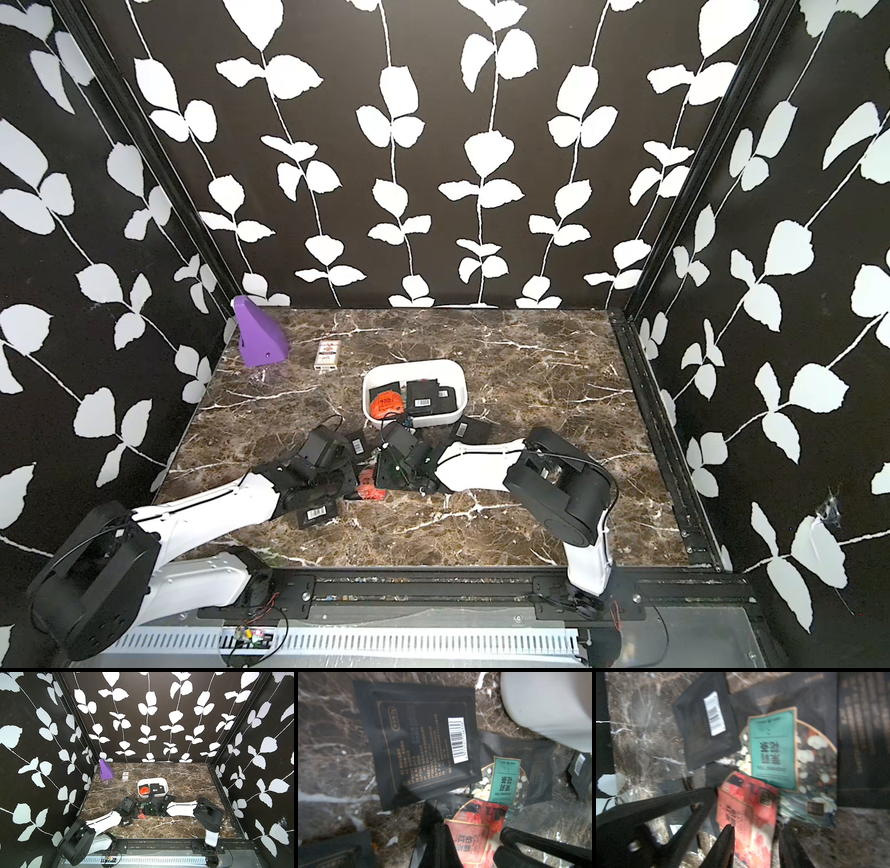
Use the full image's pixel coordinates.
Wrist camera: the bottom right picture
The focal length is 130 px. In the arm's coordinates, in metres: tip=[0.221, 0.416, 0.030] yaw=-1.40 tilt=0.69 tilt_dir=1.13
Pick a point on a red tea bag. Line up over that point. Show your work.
Red tea bag: at (747, 806)
Where the gripper would land: (761, 822)
Error right in the picture ≈ -0.014 m
Error up in the picture ≈ 0.008 m
Picture right, in the arm's axes = (cos(yaw), sin(yaw)) = (cos(-1.40), sin(-1.40)) = (0.170, -0.985)
Picture up, in the arm's axes = (-sin(yaw), cos(yaw)) = (0.985, 0.170)
Move = error right × picture right + error up × picture up = -0.014 × (0.170, -0.985) + 0.008 × (0.985, 0.170) = (0.005, 0.015) m
Goal = tip + move = (0.221, 0.416) + (0.005, 0.015) = (0.226, 0.431) m
Length of the move = √(0.005² + 0.015²) = 0.016 m
Already lined up (within 0.02 m)? 0.016 < 0.02, so yes
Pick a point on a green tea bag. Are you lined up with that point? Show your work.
Green tea bag: at (772, 751)
Where the gripper would land: (761, 822)
Error right in the picture ≈ 0.008 m
Error up in the picture ≈ 0.051 m
Picture right, in the arm's axes = (cos(yaw), sin(yaw)) = (cos(-1.40), sin(-1.40)) = (0.170, -0.985)
Picture up, in the arm's axes = (-sin(yaw), cos(yaw)) = (0.985, 0.170)
Move = error right × picture right + error up × picture up = 0.008 × (0.170, -0.985) + 0.051 × (0.985, 0.170) = (0.052, 0.001) m
Goal = tip + move = (0.221, 0.416) + (0.052, 0.001) = (0.273, 0.417) m
Length of the move = √(0.052² + 0.001²) = 0.052 m
Lined up (within 0.02 m)? 0.052 ≥ 0.02, so no
